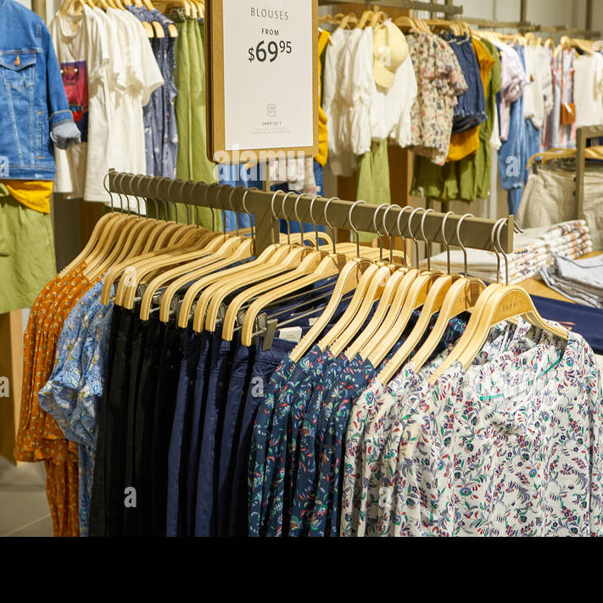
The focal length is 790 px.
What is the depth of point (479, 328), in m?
1.264
